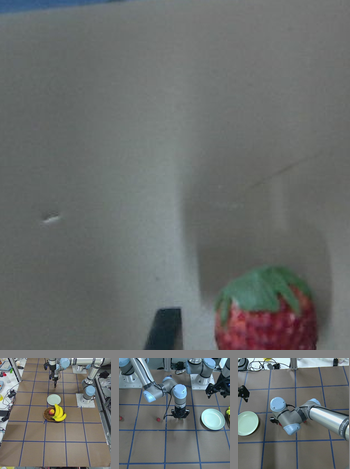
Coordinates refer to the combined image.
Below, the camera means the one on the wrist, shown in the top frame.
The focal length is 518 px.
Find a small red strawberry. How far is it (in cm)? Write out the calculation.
Pixel: (267, 349)
Opposite edges: (214, 331), (317, 339)
Span in pixels = sqrt((317 - 214)**2 + (339 - 331)**2) = 103 px
Physical span ~ 3.1 cm
Distance = focal length * physical span / span in pixels = 518 * 3.1 / 103 = 15.6 cm
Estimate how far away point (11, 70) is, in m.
0.169
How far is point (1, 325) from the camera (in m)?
0.181
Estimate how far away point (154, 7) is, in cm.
16.1
